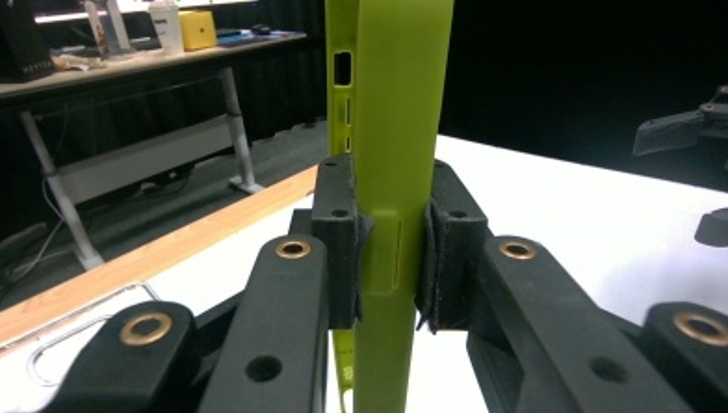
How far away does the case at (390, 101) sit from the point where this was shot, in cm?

7.9

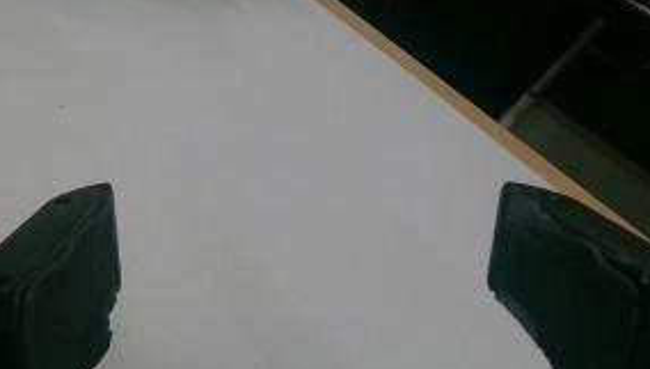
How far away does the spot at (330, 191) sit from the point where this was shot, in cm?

27.2

